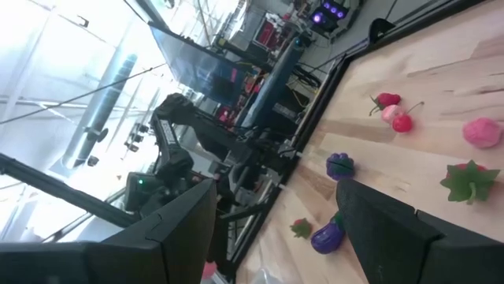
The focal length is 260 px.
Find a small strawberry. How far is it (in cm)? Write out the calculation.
Position in the image: (302, 227)
Edges: (290, 226), (311, 229)
Size in the image = sqrt((311 - 290)**2 + (229 - 226)**2) = 21 px
Physical size ~ 3.8 cm
Depth = focal length * physical size / size in the image = 260 * 3.8 / 21 = 47.0 cm
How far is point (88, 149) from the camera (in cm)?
356.5
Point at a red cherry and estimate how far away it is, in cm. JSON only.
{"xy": [403, 121], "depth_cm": 35.6}
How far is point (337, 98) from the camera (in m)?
0.700
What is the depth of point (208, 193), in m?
0.092
